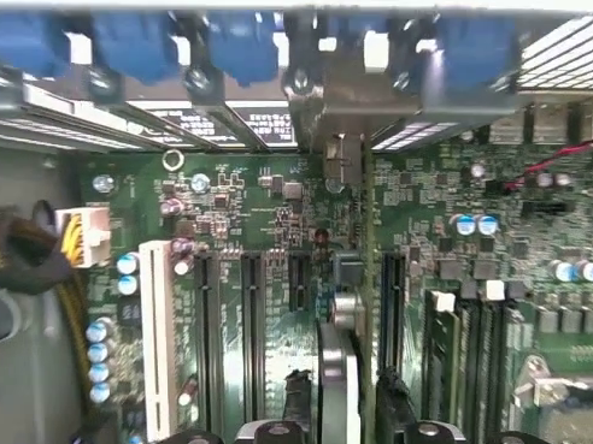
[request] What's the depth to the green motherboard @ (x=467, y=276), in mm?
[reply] about 207 millimeters
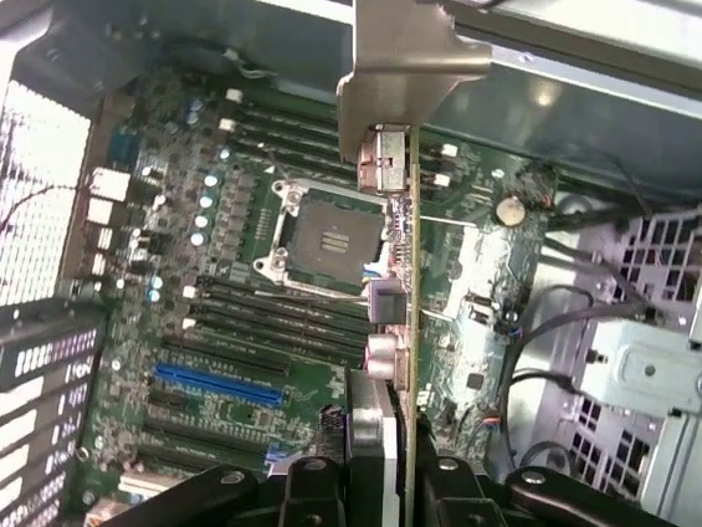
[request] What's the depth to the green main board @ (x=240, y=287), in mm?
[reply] about 340 millimeters
